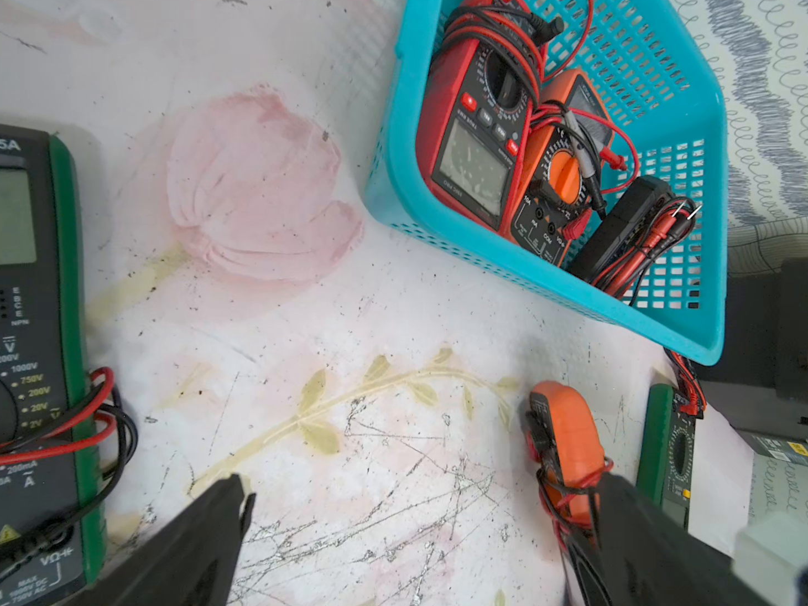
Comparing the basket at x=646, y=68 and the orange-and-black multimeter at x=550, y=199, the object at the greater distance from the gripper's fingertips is the basket.
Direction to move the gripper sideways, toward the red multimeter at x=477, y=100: right.
